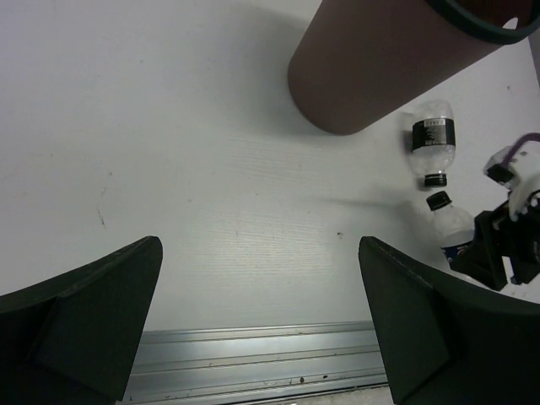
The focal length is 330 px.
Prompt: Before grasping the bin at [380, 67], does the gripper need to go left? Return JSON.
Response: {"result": false}

